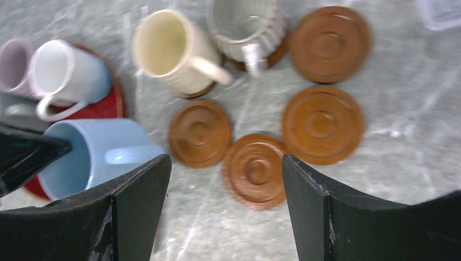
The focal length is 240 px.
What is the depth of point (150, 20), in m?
0.316
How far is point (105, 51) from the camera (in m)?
0.455
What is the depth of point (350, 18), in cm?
32.2
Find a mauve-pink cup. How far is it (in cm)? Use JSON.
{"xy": [13, 65], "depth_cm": 42.9}
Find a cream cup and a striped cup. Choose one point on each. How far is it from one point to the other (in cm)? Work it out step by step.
Cream cup: at (169, 51), depth ≈ 36.6 cm
Striped cup: at (244, 24), depth ≈ 35.9 cm
Difference across the image ≈ 12.4 cm
Depth difference = 36.6 - 35.9 = 0.7 cm
Straight-line distance = √(difference across the image² + depth difference²) = √(12.4² + 0.7²) = 12.4 cm
